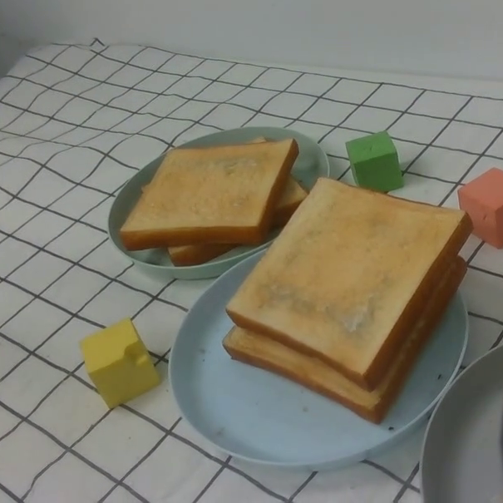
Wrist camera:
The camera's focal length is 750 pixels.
**Which is it in the photo: is the grey plate @ x=460, y=454 to the left or to the right of the green plate @ x=312, y=163?**
Right.

**which way does the yellow cube @ x=120, y=367 need to move to get to the top slice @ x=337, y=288? left or right?**
Right.

**Taking the grey plate @ x=460, y=454 as the starting point, is the green plate @ x=312, y=163 up or down in the frame?**
Up.

